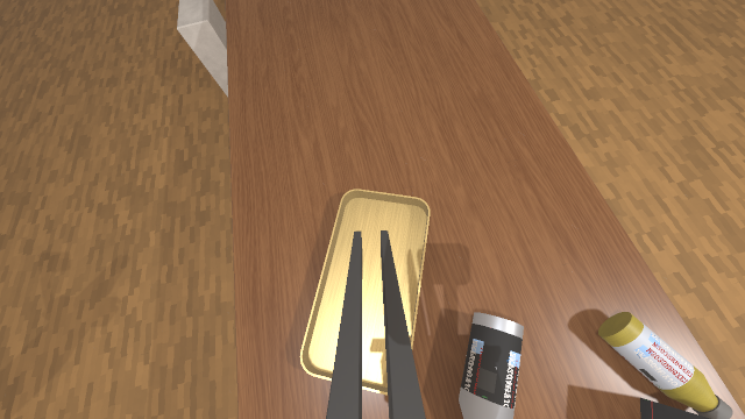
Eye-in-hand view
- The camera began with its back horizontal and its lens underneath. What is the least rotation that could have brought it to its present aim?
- approximately 23°
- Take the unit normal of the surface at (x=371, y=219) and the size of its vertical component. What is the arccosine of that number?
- approximately 0°
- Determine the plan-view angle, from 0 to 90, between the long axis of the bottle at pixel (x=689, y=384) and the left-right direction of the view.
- approximately 50°
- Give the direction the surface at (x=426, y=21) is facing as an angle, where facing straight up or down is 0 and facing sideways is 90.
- approximately 0°
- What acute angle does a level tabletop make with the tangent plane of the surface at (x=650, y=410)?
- approximately 90°
